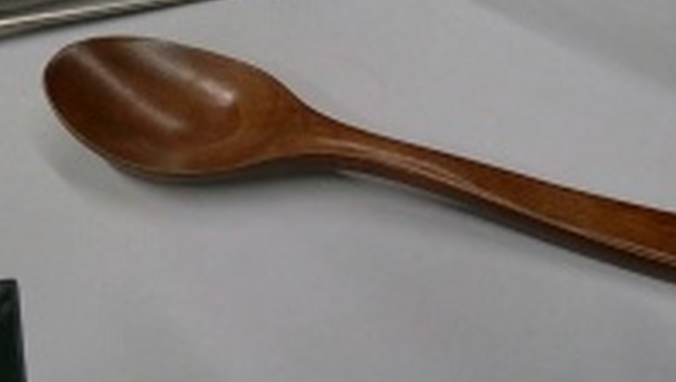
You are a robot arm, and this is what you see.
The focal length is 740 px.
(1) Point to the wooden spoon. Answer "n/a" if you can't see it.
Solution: column 401, row 158
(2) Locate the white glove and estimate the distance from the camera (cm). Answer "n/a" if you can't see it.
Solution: n/a
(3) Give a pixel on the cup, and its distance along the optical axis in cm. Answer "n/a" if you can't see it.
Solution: n/a
